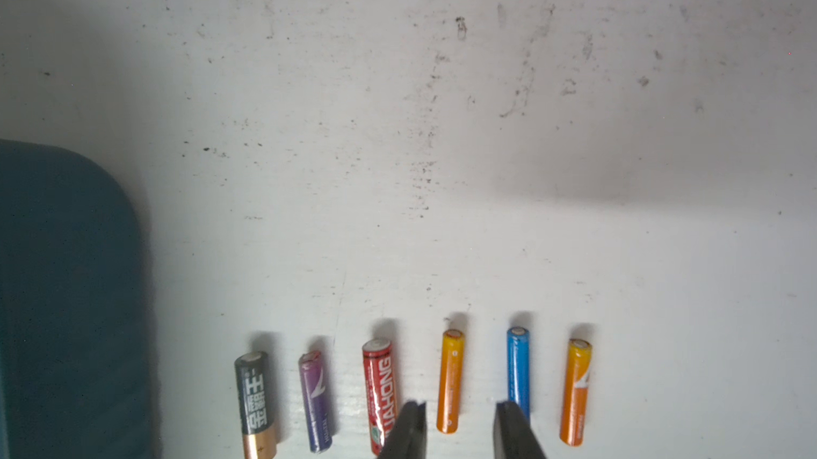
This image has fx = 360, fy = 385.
Q: Would moving the gripper 20 millimeters in its pointing direction leave it still before the orange battery located at (580, 350)? True or false?
A: true
Q: Would moving the gripper 110 millimeters in its pointing direction leave it still before the red battery located at (380, 384)? True or false?
A: false
Q: Would moving the gripper 90 millimeters in its pointing direction leave it still before the blue battery located at (516, 335)? True or false?
A: false
Q: lateral offset of the red battery located at (380, 384) from the end effector's fingertips. No need to be exact.
A: left: 32 millimeters
Q: Where is the blue battery located at (516, 335) left-right relative to the gripper fingers, and how far? No need to be exact.
A: right: 28 millimeters
Q: How much left-right adjustment before the fingers are lined up with the orange battery located at (580, 350)? No need to be exact.
A: right: 55 millimeters
